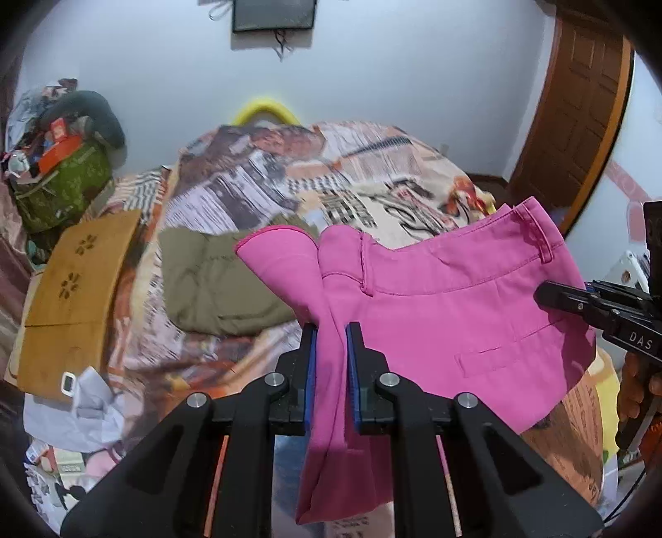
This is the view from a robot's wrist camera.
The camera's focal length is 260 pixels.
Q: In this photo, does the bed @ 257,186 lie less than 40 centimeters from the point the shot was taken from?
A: No
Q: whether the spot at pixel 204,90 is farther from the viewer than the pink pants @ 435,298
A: Yes
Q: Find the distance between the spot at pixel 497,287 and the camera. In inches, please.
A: 5.8
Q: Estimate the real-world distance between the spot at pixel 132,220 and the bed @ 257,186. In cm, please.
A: 35.5
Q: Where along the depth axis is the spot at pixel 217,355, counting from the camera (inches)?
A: 12.2
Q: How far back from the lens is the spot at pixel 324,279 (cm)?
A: 14.3
